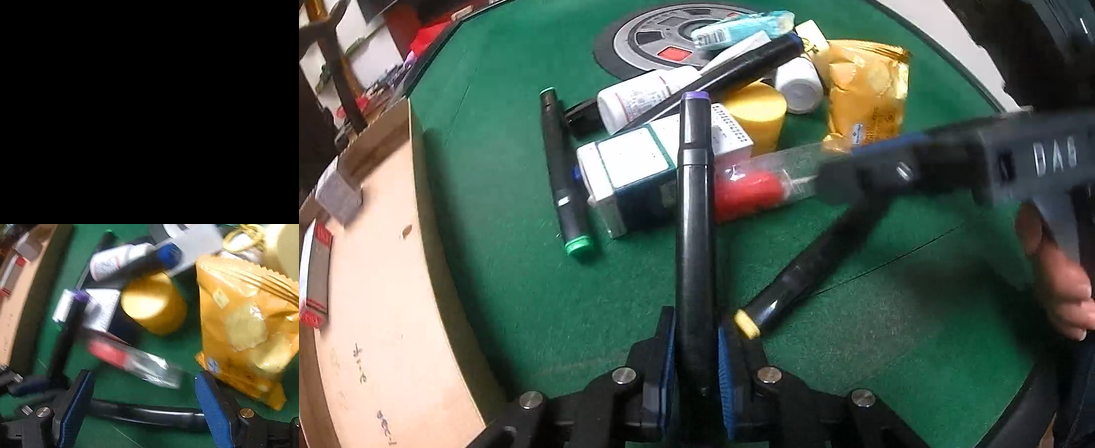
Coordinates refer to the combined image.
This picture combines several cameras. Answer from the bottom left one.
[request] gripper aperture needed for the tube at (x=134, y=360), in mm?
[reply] 17
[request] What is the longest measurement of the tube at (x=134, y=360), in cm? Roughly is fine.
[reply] 8
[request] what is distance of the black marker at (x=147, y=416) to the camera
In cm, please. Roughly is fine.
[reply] 12
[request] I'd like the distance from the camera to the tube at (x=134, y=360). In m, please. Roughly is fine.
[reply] 0.13
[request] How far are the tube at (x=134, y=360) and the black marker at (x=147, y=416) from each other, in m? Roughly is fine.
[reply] 0.04
